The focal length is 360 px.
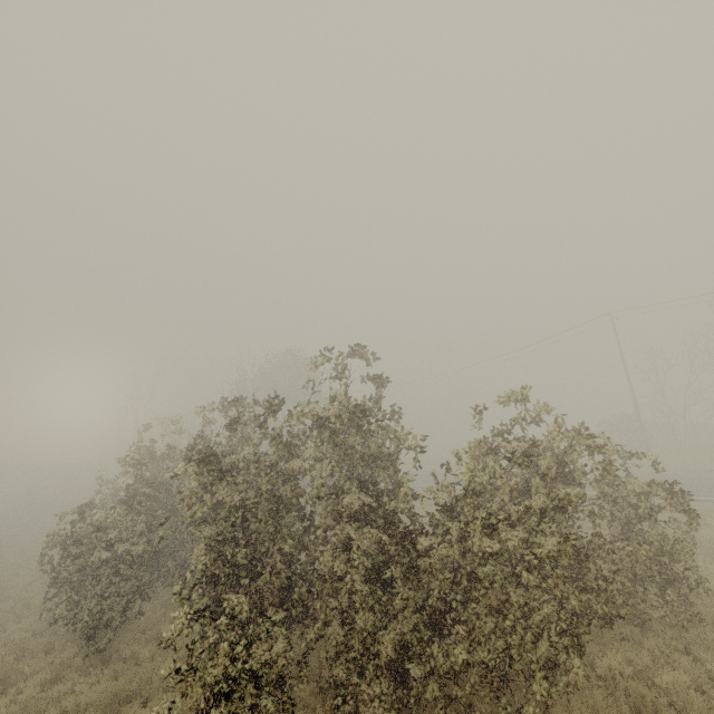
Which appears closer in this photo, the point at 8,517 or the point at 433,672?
the point at 433,672

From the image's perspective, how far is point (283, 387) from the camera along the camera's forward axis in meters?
33.3

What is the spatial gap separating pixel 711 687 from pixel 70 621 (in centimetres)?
1560

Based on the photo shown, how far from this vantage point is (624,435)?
2861 centimetres

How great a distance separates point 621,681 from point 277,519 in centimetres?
726

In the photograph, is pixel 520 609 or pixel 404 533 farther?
pixel 404 533

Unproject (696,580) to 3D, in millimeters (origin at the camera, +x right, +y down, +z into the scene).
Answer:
(7200, 4741, 7566)

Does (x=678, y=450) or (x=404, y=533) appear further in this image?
(x=678, y=450)

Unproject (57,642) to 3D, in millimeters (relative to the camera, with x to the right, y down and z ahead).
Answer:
(-9787, 9313, 11664)

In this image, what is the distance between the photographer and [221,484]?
300 inches

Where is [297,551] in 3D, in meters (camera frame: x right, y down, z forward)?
(-1.41, 4.60, 8.44)

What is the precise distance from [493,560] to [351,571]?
265cm

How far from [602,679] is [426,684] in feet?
12.6

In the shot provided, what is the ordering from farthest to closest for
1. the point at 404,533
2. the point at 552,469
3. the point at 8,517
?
the point at 8,517 > the point at 404,533 > the point at 552,469

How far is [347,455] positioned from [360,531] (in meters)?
2.22

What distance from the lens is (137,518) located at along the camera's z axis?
12.4 meters

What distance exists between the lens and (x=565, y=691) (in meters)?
5.35

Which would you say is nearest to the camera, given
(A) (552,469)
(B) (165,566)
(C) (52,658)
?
(A) (552,469)

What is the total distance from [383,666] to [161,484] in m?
10.8

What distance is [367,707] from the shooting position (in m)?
6.81

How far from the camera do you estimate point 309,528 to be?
28.6 feet

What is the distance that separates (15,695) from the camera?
9039 mm
